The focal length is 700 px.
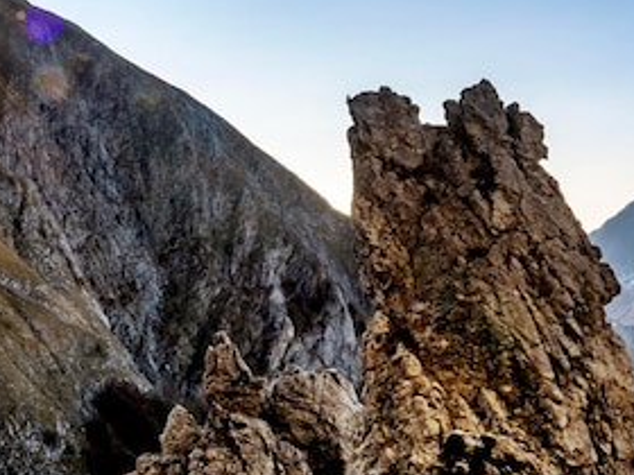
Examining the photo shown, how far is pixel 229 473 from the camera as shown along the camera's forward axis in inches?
1063

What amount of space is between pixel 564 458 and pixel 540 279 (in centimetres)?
512

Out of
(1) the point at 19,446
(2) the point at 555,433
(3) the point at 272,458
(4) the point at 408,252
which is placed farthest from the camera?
(1) the point at 19,446

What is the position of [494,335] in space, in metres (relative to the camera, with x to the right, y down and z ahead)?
(4.53, 2.52, 18.44)

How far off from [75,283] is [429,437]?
6562cm

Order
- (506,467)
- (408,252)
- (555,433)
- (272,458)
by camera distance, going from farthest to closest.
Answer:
(272,458), (408,252), (555,433), (506,467)

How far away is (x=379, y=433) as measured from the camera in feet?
63.2

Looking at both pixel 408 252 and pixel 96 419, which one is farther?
pixel 96 419

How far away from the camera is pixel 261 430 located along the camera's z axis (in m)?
29.1

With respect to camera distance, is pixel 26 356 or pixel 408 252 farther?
pixel 26 356

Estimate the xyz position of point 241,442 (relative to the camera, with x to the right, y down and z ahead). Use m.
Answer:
(-3.09, 8.23, 28.20)

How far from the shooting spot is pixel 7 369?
47.3m

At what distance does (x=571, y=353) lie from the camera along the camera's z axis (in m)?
19.6

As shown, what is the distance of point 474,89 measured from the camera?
77.2 feet

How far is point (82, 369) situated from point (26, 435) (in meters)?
11.4

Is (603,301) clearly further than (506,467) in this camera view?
Yes

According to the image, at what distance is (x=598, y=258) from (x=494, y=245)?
3.99 metres

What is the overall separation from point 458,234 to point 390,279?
2.38 metres

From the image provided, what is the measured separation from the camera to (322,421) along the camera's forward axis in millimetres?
31393

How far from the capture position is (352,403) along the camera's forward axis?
33.6 m

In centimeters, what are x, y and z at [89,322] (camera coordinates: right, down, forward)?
(-2111, 785, 6350)

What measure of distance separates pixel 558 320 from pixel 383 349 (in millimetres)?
4874

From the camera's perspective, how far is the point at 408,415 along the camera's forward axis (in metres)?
18.5
